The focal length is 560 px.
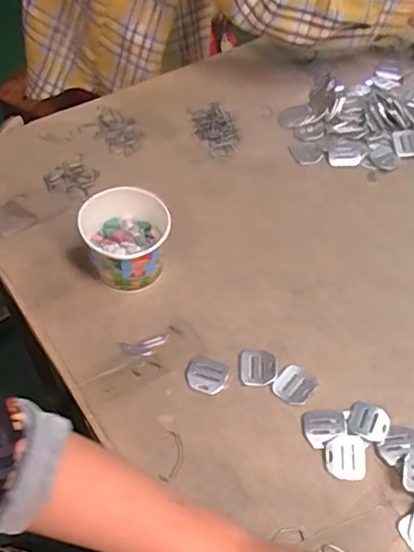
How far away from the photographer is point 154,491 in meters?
0.380

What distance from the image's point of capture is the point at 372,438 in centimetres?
52.7

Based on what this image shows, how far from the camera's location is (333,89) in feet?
2.729

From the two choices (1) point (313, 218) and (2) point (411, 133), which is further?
(2) point (411, 133)

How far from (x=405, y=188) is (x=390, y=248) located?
0.117 metres

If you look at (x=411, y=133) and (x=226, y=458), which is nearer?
(x=226, y=458)

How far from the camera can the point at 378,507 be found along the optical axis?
49.1 cm

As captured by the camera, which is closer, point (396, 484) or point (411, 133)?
point (396, 484)

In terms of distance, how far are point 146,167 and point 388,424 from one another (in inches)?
16.85

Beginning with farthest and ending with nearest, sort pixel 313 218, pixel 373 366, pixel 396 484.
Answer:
pixel 313 218 > pixel 373 366 > pixel 396 484

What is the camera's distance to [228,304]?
2.009 ft

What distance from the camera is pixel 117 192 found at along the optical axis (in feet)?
2.000

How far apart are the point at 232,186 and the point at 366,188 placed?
0.175 m

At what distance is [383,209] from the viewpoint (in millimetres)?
720

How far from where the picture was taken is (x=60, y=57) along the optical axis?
0.902 metres

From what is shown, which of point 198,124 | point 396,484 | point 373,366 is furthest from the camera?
point 198,124

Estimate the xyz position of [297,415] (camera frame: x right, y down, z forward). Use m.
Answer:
(0.089, 0.139, 0.541)

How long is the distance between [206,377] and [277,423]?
85 millimetres

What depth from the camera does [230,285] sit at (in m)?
0.627

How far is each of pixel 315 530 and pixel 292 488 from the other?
40 millimetres

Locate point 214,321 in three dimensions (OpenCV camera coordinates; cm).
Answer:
(0.8, 5.1, 59.9)

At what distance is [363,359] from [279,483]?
166 mm

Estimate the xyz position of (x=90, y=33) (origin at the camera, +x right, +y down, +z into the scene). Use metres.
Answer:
(-0.171, -0.349, 0.857)
